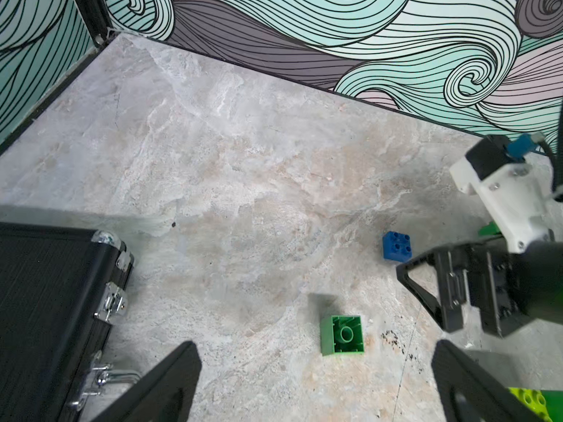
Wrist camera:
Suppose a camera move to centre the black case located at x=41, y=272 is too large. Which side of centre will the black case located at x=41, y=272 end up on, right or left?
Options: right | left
right
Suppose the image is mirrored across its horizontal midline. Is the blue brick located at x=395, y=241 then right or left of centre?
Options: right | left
right
